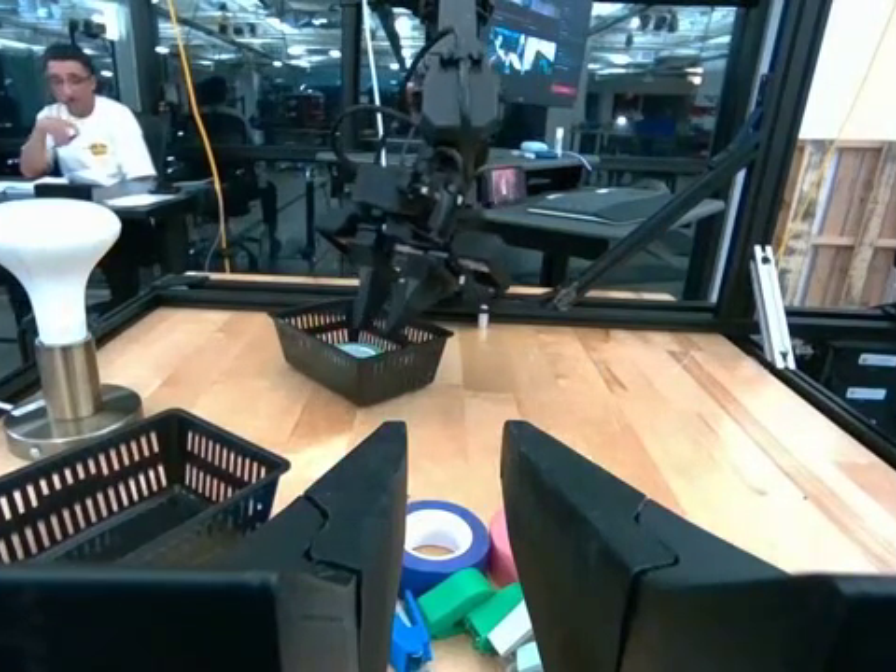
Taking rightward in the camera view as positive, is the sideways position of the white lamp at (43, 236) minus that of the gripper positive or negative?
negative
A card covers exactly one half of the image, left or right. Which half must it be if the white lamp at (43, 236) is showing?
right
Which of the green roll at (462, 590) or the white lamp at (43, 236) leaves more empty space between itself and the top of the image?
the green roll
